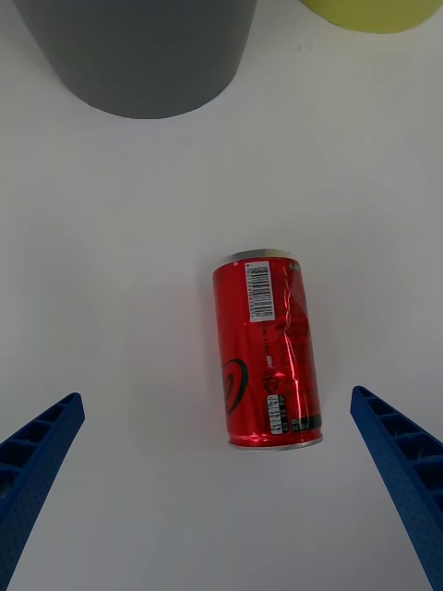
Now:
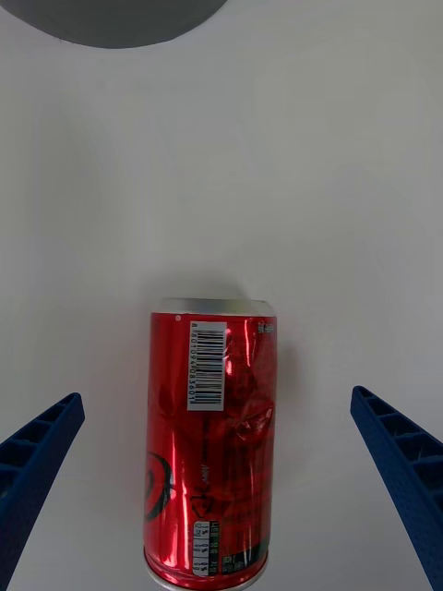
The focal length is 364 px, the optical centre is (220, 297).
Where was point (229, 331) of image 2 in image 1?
[271, 266]
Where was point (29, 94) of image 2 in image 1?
[109, 153]
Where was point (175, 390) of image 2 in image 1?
[241, 310]
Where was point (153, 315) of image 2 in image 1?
[215, 272]
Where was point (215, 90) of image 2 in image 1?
[232, 134]
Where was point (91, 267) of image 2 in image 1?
[163, 258]
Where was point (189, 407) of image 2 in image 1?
[252, 320]
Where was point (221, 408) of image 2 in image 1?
[273, 318]
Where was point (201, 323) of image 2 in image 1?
[252, 263]
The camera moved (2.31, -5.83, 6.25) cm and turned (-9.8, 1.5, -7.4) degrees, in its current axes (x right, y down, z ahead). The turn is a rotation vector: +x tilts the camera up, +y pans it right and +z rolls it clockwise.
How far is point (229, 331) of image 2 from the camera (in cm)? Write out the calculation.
Same point in image 1: (271, 266)
Lens distortion: small
Without the rotation = (271, 266) rotated by (9.8, -1.5, 7.4) degrees = (270, 209)
Disparity in y = 209 - 331 = -122 px
Pixels from centre = 209 - 297 = -88 px
Depth = (focal length · move down - pixels from centre · move ahead) / disparity = (364 · (-5.83) - (-88) · 6.25) / (-122) = (-2122.12 - (-550)) / (-122) = -1572.12 / (-122) = 12.9 cm
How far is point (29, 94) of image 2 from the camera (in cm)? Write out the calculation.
Same point in image 1: (109, 153)
Lens distortion: small
Without the rotation = (109, 153) rotated by (9.8, -1.5, 7.4) degrees = (113, 58)
Disparity in x = 113 - 29 = 84 px
Pixels from centre = 113 - 220 = -107 px
Depth = (focal length · move right - pixels from centre · move ahead) / disparity = (364 · 2.31 - (-107) · 6.25) / 84 = (840.84 - (-668.75)) / 84 = 1509.59 / 84 = 18.0 cm
